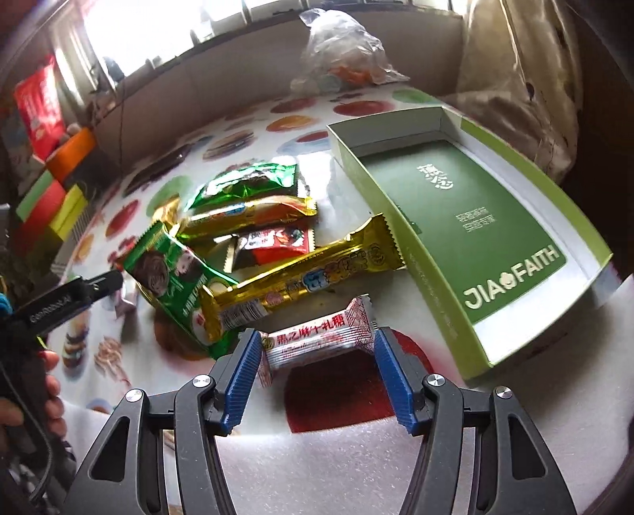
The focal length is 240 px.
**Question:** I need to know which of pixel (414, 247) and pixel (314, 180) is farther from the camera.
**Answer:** pixel (314, 180)

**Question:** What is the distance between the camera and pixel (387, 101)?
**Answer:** 32.3 centimeters

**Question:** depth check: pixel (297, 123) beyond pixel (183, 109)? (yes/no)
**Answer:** no

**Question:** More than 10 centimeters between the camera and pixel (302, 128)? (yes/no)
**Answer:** yes

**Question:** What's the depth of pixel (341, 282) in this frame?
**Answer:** 15.4 centimeters

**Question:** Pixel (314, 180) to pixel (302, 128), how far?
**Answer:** 14.2 centimeters

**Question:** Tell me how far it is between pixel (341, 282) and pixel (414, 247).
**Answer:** 5.2 centimeters

